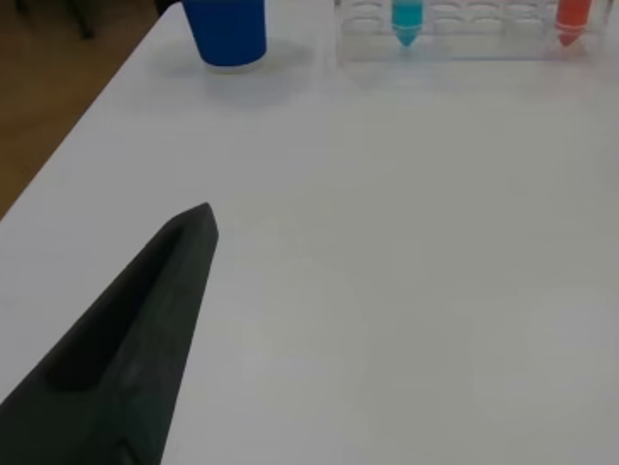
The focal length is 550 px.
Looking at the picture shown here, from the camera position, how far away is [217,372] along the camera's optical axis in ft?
0.894

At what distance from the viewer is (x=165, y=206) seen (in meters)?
0.373

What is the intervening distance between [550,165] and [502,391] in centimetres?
18.9

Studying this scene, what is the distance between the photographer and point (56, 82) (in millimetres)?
2158

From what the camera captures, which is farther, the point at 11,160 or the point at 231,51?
the point at 11,160

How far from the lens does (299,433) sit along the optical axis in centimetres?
24.3

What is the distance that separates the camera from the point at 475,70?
1.567 ft

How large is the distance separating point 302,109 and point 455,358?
0.847 ft

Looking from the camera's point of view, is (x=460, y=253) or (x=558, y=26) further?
(x=558, y=26)

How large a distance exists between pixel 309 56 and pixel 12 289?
31.8 cm

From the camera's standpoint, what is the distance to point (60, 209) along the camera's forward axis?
379mm

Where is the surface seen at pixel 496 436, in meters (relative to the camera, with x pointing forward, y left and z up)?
(0.229, -0.082, -0.090)

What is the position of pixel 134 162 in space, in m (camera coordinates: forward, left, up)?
(0.413, 0.122, 0.050)

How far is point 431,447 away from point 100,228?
0.243 m

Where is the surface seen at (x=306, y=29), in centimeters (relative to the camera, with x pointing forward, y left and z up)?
(56.2, 0.1, 20.4)

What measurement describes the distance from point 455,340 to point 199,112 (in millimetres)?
290

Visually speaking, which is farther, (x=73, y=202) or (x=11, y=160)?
(x=11, y=160)

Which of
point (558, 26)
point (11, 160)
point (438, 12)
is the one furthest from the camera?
point (11, 160)

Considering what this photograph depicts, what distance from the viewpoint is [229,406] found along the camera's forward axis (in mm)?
258

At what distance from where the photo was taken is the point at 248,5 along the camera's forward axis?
1.540 feet

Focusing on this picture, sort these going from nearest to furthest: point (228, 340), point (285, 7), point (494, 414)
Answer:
1. point (494, 414)
2. point (228, 340)
3. point (285, 7)

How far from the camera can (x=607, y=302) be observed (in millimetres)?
275

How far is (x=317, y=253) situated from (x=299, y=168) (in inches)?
3.38
